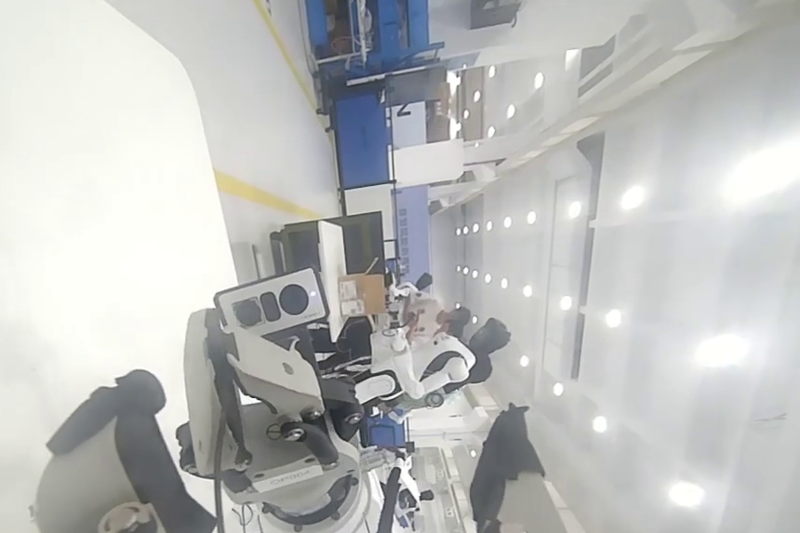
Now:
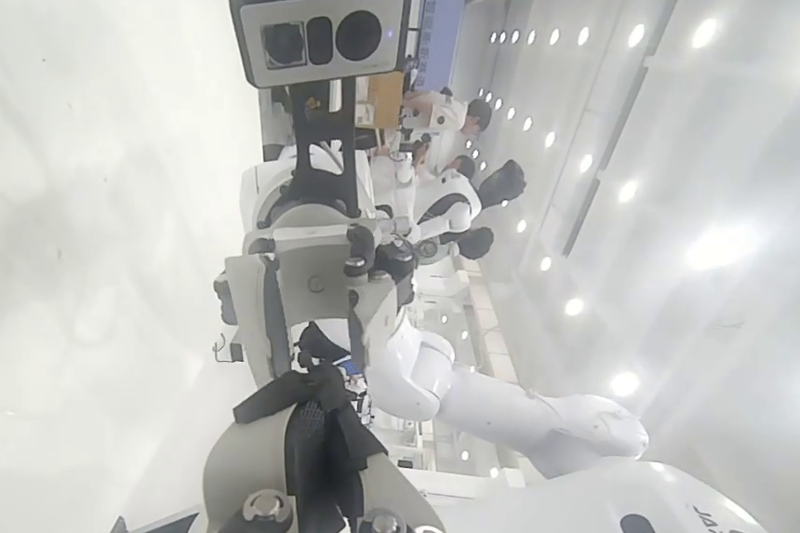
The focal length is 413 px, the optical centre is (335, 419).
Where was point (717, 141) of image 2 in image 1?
[680, 267]
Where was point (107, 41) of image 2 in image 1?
[95, 336]
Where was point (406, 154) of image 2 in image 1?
[397, 330]
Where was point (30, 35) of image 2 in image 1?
[19, 356]
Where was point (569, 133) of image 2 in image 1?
[544, 283]
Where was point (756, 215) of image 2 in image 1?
[747, 317]
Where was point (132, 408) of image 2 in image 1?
out of view
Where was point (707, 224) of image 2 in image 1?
[702, 332]
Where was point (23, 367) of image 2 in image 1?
out of view
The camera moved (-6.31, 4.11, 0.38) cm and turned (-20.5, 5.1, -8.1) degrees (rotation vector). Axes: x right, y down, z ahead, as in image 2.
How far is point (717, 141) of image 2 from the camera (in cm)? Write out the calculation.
In image 1: (680, 267)
Lens distortion: small
Corrected for the turn = (680, 267) rotated by (20.5, -5.1, 8.1) degrees = (711, 146)
Parallax in x = 711 - 717 = -6 px, too small to triangulate
Estimated depth: about 370.2 cm
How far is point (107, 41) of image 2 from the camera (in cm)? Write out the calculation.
In image 1: (95, 336)
Lens distortion: small
Corrected for the turn = (95, 336) rotated by (20.5, -5.1, 8.1) degrees = (23, 103)
Parallax in x = 23 - 107 = -84 px
Pixels from centre = 23 - 335 = -312 px
Depth = (focal length * move right - pixels from centre * move ahead) / parallax = (413 * (-6.31) - (-312) * 0.38) / (-84) = (-2606.03 - (-118.56)) / (-84) = -2487.47 / (-84) = 29.6 cm
